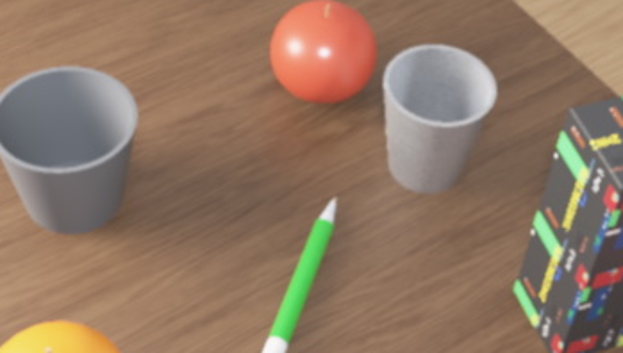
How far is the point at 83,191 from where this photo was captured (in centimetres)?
76.8

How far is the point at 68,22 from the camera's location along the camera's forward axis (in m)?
0.938

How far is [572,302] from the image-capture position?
28.27 inches

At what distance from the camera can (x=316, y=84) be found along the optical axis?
85.6cm

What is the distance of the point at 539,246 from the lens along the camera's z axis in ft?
2.441

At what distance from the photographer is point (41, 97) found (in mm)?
805

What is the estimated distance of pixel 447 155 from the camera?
2.654 feet

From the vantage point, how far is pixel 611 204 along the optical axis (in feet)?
2.110

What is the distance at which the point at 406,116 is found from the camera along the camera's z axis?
0.784 m
